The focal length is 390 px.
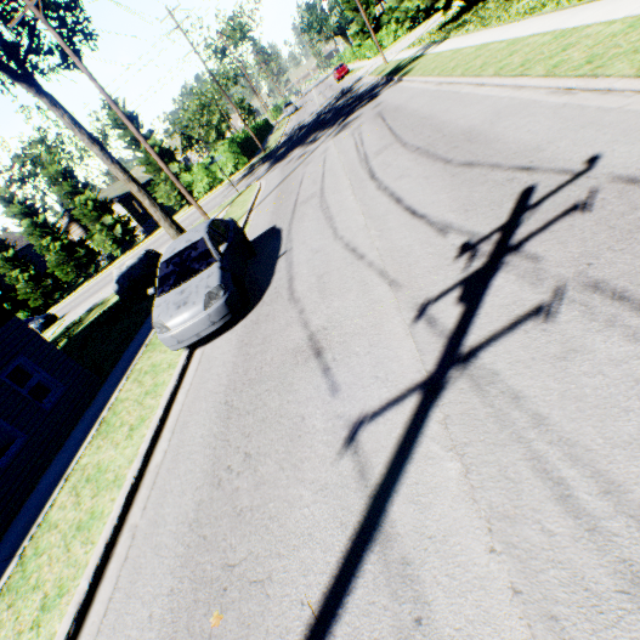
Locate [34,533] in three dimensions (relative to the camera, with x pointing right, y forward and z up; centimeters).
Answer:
(-445, 607, -332)

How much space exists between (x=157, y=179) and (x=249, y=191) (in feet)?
61.9

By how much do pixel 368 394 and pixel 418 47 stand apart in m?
29.3

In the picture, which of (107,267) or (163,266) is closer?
(163,266)

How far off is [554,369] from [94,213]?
42.0 meters

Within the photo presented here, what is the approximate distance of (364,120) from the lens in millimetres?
17183

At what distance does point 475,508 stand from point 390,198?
6.74 meters

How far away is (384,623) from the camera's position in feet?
8.49

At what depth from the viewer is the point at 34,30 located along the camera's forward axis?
16.1m

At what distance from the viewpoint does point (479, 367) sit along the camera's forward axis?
12.0 feet

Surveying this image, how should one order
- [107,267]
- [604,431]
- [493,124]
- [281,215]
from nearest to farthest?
[604,431] < [493,124] < [281,215] < [107,267]

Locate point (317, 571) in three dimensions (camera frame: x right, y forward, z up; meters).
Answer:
(-0.02, 3.11, -1.98)

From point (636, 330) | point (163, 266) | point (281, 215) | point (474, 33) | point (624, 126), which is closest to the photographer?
point (636, 330)

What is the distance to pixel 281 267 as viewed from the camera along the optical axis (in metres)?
9.00

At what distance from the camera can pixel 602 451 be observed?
2584mm

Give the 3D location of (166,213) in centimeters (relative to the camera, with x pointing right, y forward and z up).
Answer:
(-760, 1905, 531)

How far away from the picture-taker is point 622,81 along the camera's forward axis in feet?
19.6

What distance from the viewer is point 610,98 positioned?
6045mm

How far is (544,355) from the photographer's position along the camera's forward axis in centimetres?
335

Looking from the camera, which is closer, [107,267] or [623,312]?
[623,312]

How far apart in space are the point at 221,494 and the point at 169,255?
628 cm

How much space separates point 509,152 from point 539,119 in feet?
3.40

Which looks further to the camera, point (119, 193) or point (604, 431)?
point (119, 193)
